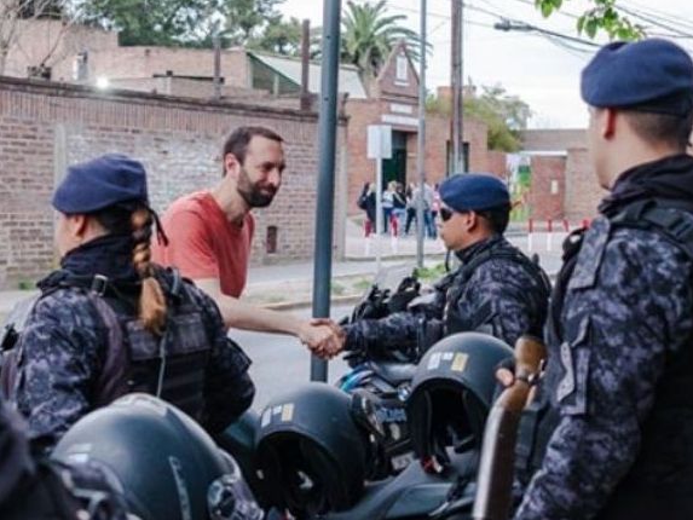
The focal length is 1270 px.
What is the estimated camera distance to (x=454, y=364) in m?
3.58

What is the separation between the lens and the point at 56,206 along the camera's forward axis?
3.30m

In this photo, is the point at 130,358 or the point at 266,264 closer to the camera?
the point at 130,358

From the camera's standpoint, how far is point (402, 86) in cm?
5085

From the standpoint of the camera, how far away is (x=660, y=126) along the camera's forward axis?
2.62 m

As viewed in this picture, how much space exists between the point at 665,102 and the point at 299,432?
4.94 feet

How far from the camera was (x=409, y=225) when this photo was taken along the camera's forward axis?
130 ft

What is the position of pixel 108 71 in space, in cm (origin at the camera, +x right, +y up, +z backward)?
(-1042, 822, -5536)

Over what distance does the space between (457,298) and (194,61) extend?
178 feet

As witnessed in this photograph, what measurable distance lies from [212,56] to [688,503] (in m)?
55.9

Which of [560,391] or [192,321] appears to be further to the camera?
[192,321]

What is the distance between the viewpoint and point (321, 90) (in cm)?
502

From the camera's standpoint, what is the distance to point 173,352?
3295 millimetres

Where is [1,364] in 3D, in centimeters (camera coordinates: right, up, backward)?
(-88, -27, -322)

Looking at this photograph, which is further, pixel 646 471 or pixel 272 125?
pixel 272 125

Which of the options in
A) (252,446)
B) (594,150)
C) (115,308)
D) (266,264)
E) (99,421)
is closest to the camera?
(99,421)

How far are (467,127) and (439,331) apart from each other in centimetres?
4528

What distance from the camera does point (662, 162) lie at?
2605 mm

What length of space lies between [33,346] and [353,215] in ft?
136

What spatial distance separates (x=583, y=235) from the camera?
2.63 meters

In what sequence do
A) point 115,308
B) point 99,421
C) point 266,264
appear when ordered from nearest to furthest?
point 99,421 → point 115,308 → point 266,264

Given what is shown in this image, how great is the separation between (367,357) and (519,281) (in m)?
0.94

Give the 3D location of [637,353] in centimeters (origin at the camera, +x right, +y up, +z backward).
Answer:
(56, -18, -246)
